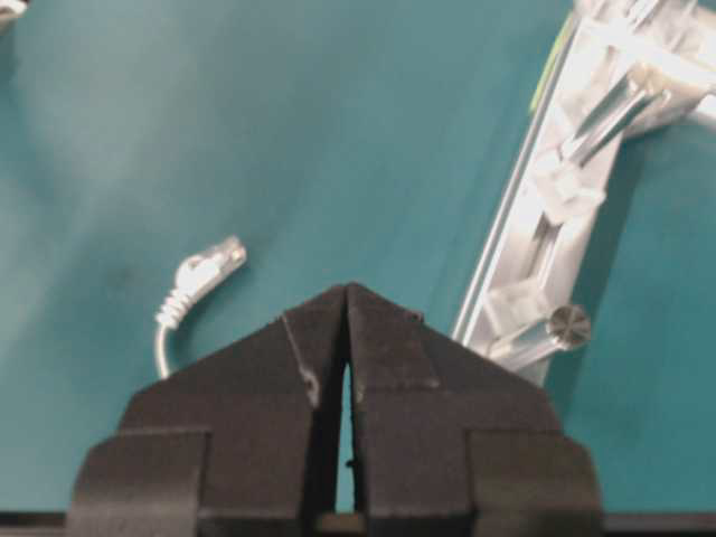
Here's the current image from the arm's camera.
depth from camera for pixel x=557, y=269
25.1cm or so.

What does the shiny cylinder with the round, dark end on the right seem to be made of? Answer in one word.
Metal

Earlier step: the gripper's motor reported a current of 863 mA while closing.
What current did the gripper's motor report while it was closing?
The motor reported a current of 863 mA.

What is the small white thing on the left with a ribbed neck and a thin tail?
It looks like a connector on the end of a white cable.

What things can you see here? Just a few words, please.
A cable connector, a metal fixture, dark gripper fingers, a teal surface

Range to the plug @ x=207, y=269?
25.6cm.

